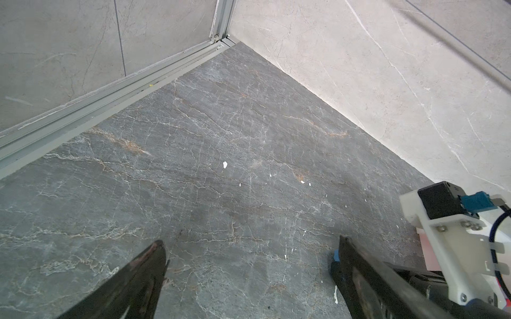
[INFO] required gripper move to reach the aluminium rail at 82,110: left by 253 mm; up by 19 mm; forward by 204 mm
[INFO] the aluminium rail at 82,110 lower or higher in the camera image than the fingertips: higher
